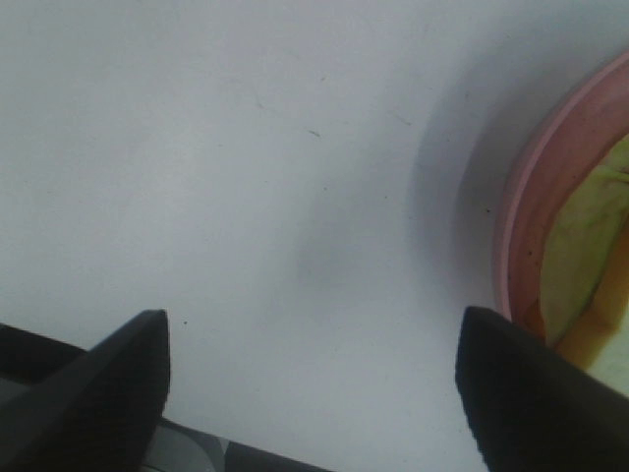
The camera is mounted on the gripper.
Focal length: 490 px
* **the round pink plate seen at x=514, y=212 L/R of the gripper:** Right
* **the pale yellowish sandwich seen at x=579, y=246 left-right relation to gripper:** Right
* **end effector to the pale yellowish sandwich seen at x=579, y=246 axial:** 10cm
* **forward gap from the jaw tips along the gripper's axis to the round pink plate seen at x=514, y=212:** 9cm
